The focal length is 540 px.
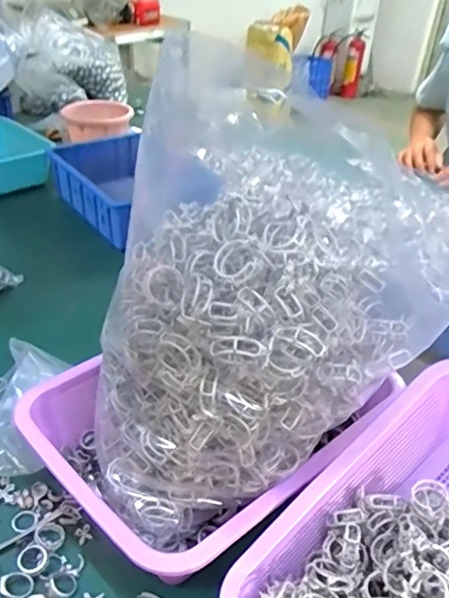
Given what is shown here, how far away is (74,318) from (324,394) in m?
0.43

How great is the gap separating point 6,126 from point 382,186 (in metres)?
0.76

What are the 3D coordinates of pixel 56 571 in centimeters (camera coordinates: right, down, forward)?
(-13.0, 21.1, 38.8)

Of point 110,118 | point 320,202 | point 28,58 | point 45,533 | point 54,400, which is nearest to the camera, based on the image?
point 45,533

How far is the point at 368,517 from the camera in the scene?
36.5 centimetres

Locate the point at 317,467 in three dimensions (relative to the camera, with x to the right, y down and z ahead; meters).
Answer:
(0.069, 0.125, 0.390)

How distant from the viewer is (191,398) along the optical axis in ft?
1.08

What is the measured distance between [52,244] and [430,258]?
22.24 inches

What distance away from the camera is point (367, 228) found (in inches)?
33.68

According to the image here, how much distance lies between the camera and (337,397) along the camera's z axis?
345 millimetres

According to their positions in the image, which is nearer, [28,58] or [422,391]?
[422,391]

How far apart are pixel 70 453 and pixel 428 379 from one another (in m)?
0.31

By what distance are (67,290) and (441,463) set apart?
0.52 metres

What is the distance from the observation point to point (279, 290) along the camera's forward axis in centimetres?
30.2

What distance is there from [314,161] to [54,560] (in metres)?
0.97

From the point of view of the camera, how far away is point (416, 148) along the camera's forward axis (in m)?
1.15

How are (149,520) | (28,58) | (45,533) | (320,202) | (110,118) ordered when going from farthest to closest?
1. (28,58)
2. (110,118)
3. (320,202)
4. (45,533)
5. (149,520)

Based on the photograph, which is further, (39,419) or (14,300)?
(14,300)

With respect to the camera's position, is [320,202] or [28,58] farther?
[28,58]

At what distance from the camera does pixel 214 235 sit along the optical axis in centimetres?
32.3

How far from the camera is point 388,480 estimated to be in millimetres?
406

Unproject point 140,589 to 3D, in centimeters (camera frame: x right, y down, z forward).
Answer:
(-6.3, 22.0, 38.1)

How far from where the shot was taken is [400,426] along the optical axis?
397 mm
